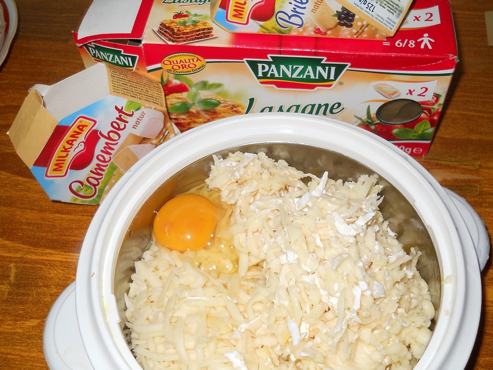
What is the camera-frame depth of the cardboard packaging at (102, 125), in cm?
36.9
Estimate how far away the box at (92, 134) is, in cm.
36.9
